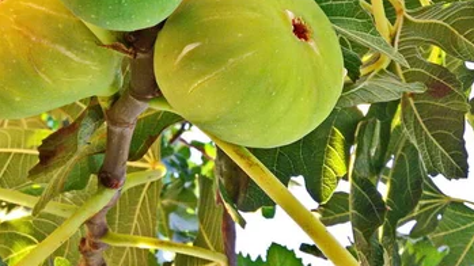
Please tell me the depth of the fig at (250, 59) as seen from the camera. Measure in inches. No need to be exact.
Approximately 13 inches

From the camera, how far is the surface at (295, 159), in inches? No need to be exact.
Approximately 18 inches

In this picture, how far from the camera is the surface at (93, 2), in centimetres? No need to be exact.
Approximately 32 centimetres

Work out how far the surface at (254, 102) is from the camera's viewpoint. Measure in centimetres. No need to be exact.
Approximately 33 centimetres

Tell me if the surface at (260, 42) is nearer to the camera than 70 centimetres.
Yes

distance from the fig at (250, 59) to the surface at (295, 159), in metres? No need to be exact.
Approximately 0.14 metres

